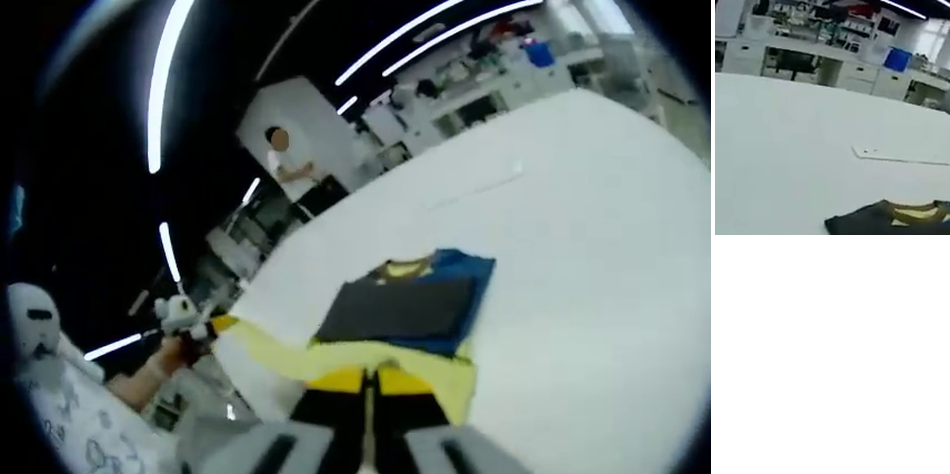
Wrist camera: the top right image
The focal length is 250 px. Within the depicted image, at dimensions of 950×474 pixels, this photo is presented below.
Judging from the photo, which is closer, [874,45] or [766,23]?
[766,23]

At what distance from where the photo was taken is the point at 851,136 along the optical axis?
67.8 cm

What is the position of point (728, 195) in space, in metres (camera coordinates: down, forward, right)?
(0.108, 0.366, -0.177)

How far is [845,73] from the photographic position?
2.499m

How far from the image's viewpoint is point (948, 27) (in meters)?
5.760

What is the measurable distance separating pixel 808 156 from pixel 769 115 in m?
0.228

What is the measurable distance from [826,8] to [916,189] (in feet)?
21.693

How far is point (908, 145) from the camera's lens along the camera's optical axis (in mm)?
709

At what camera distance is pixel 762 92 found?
87.2 cm

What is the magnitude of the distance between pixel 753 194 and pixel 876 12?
22.965 feet

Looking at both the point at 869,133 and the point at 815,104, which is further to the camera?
the point at 815,104

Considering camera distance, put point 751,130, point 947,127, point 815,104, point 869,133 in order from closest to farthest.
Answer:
point 751,130, point 869,133, point 815,104, point 947,127

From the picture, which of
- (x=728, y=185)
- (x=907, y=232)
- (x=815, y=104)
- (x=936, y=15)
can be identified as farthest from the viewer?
(x=936, y=15)

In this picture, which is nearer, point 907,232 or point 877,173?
point 907,232

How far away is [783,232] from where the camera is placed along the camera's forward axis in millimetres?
319

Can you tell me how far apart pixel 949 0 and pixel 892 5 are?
192.0 centimetres

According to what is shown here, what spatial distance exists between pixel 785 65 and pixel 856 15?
398.6cm

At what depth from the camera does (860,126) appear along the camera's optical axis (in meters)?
0.765

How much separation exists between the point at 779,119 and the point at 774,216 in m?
0.369

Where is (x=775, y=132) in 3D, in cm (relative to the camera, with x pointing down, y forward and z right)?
(2.9, 60.6, -14.3)

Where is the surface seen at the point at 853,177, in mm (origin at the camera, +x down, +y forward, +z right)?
(119, 484, 40)

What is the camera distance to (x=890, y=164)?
0.573 metres

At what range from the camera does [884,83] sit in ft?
8.531
